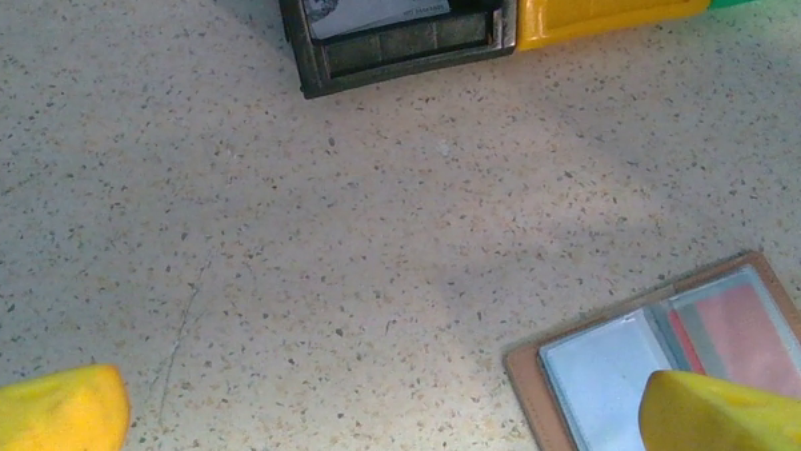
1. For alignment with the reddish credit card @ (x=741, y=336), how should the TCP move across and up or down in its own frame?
right 18.5 centimeters, down 10.7 centimeters
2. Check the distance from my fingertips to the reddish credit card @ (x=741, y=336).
roughly 25.6 centimeters
